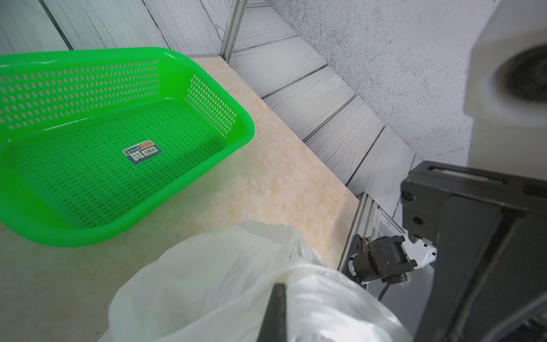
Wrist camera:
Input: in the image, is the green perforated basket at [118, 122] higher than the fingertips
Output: Yes.
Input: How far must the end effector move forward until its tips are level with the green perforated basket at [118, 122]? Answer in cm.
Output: 31.6 cm.
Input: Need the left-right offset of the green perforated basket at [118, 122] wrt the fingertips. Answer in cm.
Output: 31.3 cm to the left.
